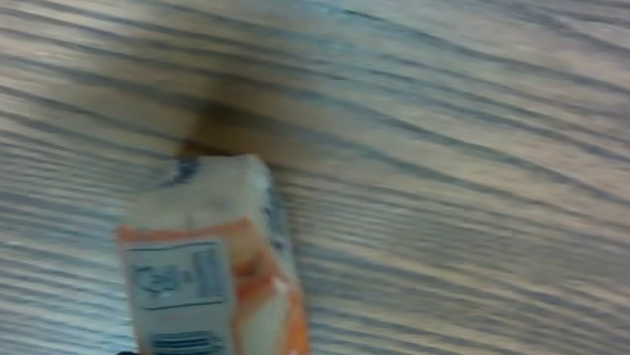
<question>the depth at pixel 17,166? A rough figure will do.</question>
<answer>12cm</answer>
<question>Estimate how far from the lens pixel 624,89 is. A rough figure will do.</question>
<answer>14cm</answer>
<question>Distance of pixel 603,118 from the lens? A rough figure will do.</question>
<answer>14cm</answer>
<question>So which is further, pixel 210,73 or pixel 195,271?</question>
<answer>pixel 210,73</answer>
